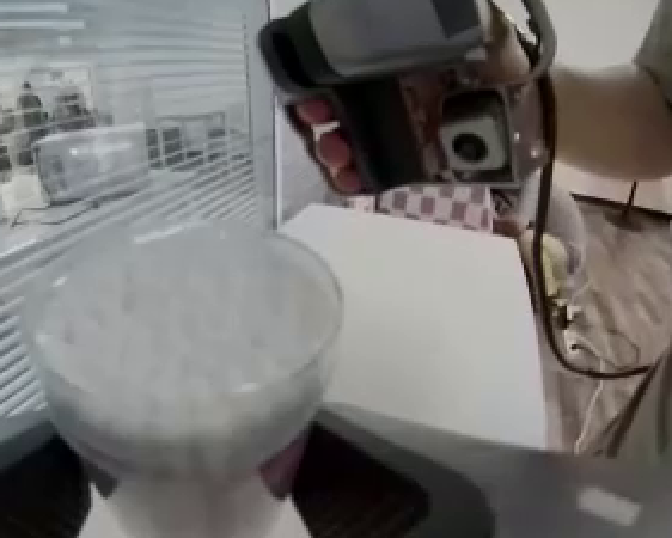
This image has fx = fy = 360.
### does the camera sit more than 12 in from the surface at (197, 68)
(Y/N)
Y

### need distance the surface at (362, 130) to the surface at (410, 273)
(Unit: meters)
I get 0.696 m.

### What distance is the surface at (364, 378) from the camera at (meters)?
Approximately 0.549 m.

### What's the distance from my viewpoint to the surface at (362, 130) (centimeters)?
The surface at (362, 130) sits about 16.3 cm away.

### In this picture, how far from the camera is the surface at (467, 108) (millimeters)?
163 mm.

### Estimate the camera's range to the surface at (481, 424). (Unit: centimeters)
Estimated at 51.1 cm.

